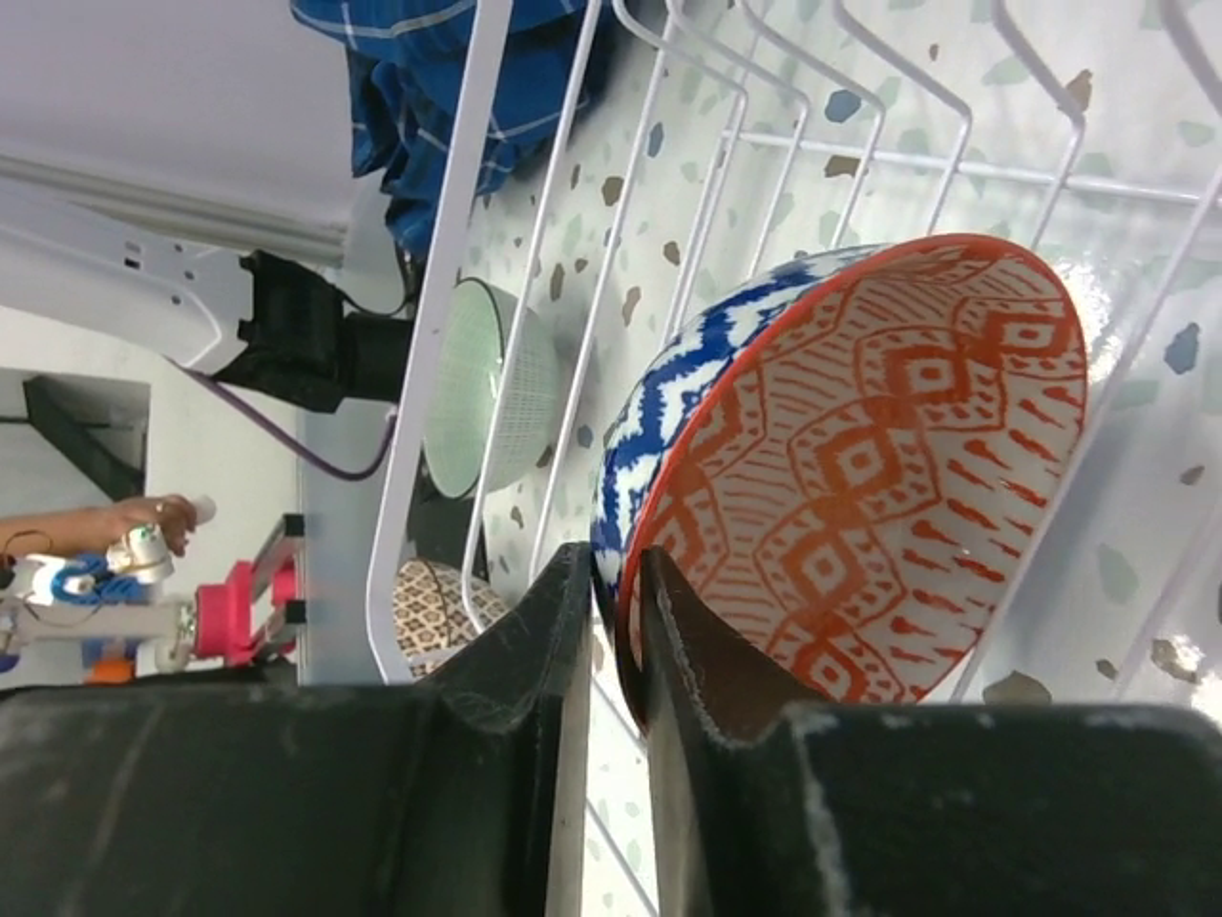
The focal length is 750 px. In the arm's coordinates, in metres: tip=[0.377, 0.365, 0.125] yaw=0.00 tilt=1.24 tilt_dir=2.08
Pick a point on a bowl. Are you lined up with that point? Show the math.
Bowl: at (842, 449)
Going straight down, the gripper lands at: (775, 557)
Offset right in the image ≈ 0.012 m
Offset up in the image ≈ 0.025 m
Image right, in the arm's axes = (cos(yaw), sin(yaw)) = (cos(0.00), sin(0.00)) = (1.000, 0.000)
Image up, in the arm's axes = (-sin(yaw), cos(yaw)) = (0.000, 1.000)
Move = offset right × image right + offset up × image up = 0.012 × (1.000, 0.000) + 0.025 × (0.000, 1.000) = (0.012, 0.025) m
Target = tip + move = (0.377, 0.365) + (0.012, 0.025) = (0.389, 0.390) m
Length of the move = √(0.012² + 0.025²) = 0.028 m
Lined up (within 0.02 m)? 0.028 ≥ 0.02, so no
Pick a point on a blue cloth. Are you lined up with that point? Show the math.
Blue cloth: at (405, 46)
Going straight down, the gripper lands at: (775, 557)
Offset right in the image ≈ -0.161 m
Offset up in the image ≈ 0.205 m
Image right, in the arm's axes = (cos(yaw), sin(yaw)) = (cos(0.00), sin(0.00)) = (1.000, 0.000)
Image up, in the arm's axes = (-sin(yaw), cos(yaw)) = (0.000, 1.000)
Move = offset right × image right + offset up × image up = -0.161 × (1.000, 0.000) + 0.205 × (0.000, 1.000) = (-0.161, 0.205) m
Target = tip + move = (0.377, 0.365) + (-0.161, 0.205) = (0.216, 0.570) m
Length of the move = √((-0.161)² + 0.205²) = 0.261 m
Lined up (within 0.02 m)? 0.261 ≥ 0.02, so no
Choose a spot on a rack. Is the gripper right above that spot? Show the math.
Rack: at (936, 153)
Going straight down, the gripper lands at: (775, 557)
Offset right in the image ≈ 0.002 m
Offset up in the image ≈ 0.120 m
Image right, in the arm's axes = (cos(yaw), sin(yaw)) = (cos(0.00), sin(0.00)) = (1.000, 0.000)
Image up, in the arm's axes = (-sin(yaw), cos(yaw)) = (0.000, 1.000)
Move = offset right × image right + offset up × image up = 0.002 × (1.000, 0.000) + 0.120 × (0.000, 1.000) = (0.002, 0.120) m
Target = tip + move = (0.377, 0.365) + (0.002, 0.120) = (0.379, 0.485) m
Length of the move = √(0.002² + 0.120²) = 0.120 m
Lined up (within 0.02 m)? 0.120 ≥ 0.02, so no
